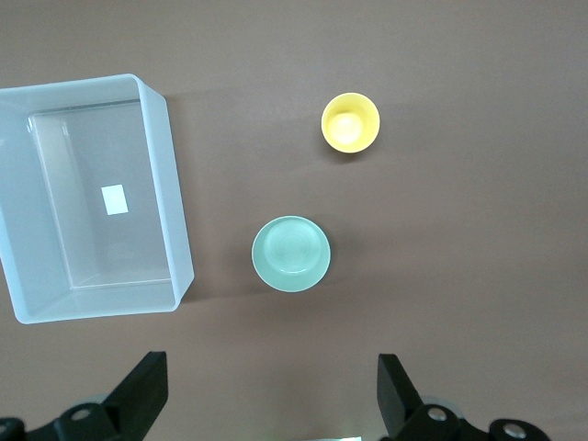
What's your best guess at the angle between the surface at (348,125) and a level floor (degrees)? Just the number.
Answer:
4
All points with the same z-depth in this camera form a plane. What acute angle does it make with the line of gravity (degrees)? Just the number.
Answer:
78
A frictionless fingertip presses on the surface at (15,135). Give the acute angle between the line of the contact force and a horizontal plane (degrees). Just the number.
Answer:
8
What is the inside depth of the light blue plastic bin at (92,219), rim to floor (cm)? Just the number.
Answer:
11.5
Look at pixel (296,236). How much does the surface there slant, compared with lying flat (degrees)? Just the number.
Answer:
1
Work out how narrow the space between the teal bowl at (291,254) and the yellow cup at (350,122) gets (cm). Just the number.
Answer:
11.8
